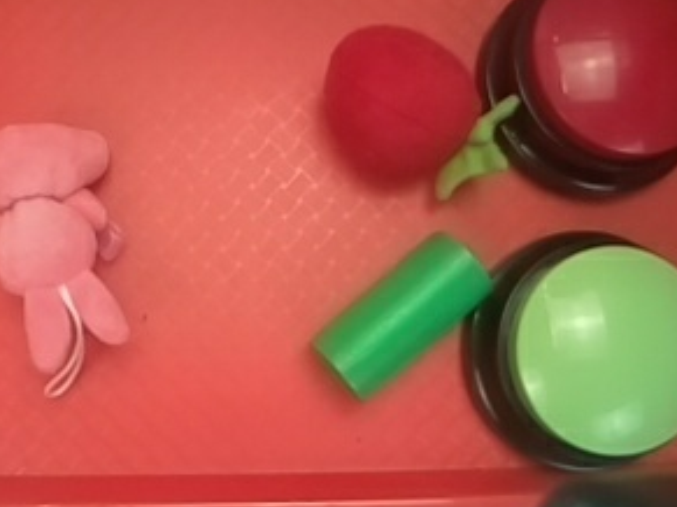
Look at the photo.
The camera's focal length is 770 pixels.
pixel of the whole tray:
(240, 431)
